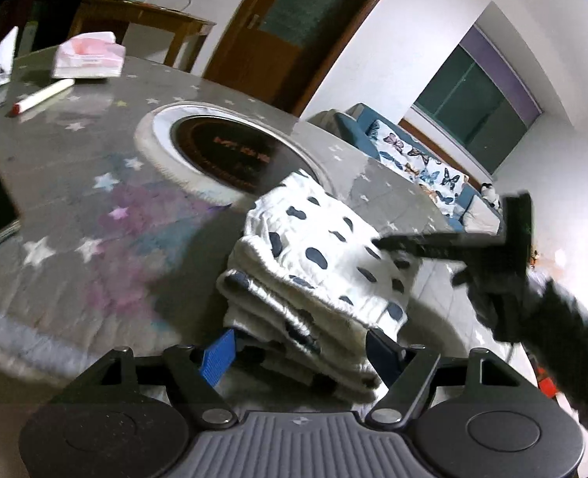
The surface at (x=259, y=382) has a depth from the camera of 0.16 metres.
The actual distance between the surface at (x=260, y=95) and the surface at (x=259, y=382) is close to 2.56 metres.
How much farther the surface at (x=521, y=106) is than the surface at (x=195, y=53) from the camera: 0.83 metres.
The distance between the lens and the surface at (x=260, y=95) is 2.32 metres.
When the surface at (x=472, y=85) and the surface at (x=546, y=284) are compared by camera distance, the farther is the surface at (x=472, y=85).
